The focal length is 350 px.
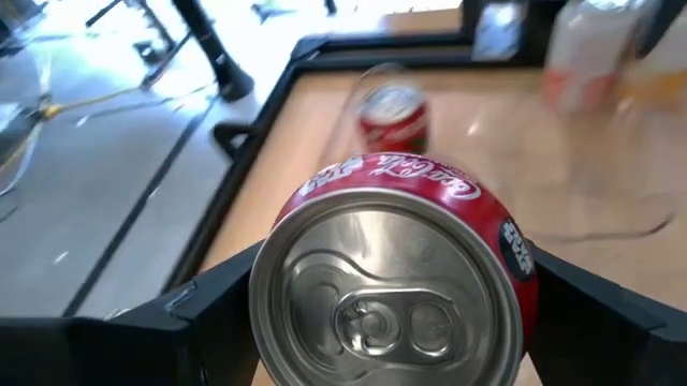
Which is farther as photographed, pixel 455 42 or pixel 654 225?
pixel 455 42

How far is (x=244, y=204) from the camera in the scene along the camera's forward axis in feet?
1.447

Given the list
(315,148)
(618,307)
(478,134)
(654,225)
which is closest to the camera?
(618,307)

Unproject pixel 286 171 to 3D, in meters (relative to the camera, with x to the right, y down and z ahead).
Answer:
(-0.080, -0.036, 0.458)

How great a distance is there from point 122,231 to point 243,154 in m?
1.512

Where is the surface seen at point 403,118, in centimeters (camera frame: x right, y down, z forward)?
(4.7, -6.7, 28.9)

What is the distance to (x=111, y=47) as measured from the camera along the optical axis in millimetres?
2909

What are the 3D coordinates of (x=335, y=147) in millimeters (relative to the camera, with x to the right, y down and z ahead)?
(-15, -68, 461)

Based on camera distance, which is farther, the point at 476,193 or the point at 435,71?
the point at 435,71

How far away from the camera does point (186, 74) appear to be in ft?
7.803

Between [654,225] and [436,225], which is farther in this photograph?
[654,225]

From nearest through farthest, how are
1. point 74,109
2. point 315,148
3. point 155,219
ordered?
point 315,148, point 155,219, point 74,109

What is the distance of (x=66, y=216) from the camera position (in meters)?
1.812

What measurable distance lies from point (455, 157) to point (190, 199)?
1534 millimetres

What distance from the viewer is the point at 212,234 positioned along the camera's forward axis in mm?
415

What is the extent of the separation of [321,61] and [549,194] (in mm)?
390

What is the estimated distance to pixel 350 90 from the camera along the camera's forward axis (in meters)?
0.522

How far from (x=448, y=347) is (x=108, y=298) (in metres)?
1.742

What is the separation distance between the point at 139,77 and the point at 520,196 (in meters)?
2.860

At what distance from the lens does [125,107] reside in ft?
7.579

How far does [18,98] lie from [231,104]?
6.750ft

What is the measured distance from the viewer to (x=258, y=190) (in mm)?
449

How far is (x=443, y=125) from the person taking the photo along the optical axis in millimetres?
438
